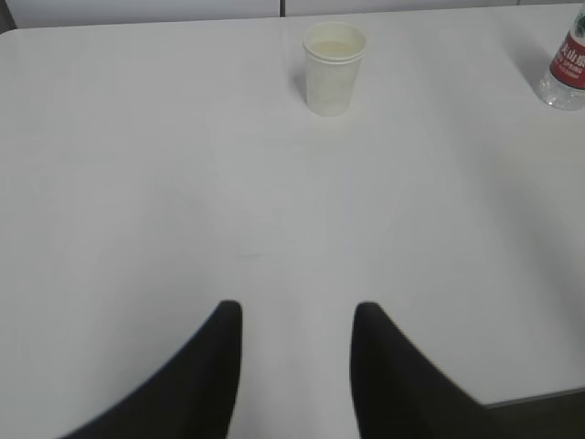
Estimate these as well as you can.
Operator: What's the distance from my viewpoint to the surface at (398, 99) (centimetres)? Round it.
Robot: 55
Operator: Is distance camera to the surface at (318, 83) smaller than 100 centimetres? Answer yes or no.
Robot: yes
Operator: how far away is the surface at (70, 227) from the surface at (474, 373)
In centimetres, please. Round it.
Robot: 37
Operator: Estimate the distance that separates the surface at (450, 176) and the surface at (185, 149). In centimetres, please. Round it.
Robot: 28
Operator: I'm wondering how far the surface at (516, 415) is from the surface at (398, 99). In centimetres, please. Round it.
Robot: 36
Operator: Has the surface at (474, 373) got more than 90 centimetres of space between it and the camera? Answer yes or no.
Robot: no
